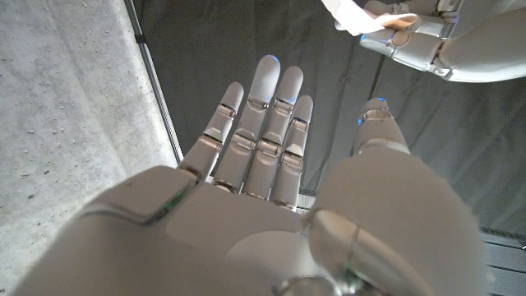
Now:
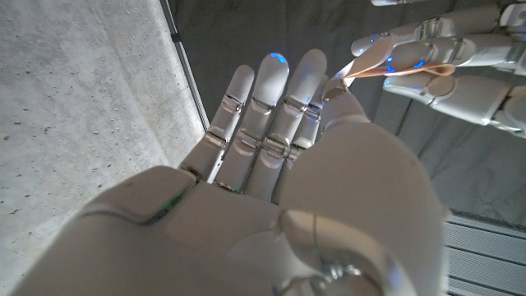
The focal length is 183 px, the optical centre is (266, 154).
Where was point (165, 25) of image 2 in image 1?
[129, 24]
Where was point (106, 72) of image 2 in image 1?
[51, 64]
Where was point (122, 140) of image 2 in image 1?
[67, 143]
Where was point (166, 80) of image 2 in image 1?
[127, 82]
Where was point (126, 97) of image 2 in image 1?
[76, 95]
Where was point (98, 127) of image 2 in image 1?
[34, 126]
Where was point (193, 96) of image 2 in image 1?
[157, 102]
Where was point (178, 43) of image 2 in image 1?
[143, 44]
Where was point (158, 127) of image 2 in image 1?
[114, 131]
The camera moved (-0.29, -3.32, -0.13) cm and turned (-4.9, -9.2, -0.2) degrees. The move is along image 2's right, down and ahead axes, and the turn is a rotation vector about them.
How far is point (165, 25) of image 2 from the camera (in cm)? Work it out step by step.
In image 1: (129, 24)
Lens distortion: small, but non-square pixels can throw off triangulation
Estimated depth: about 61.2 cm
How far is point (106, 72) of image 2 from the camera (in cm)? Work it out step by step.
In image 1: (51, 64)
Lens distortion: small, but non-square pixels can throw off triangulation
Estimated depth: about 48.4 cm
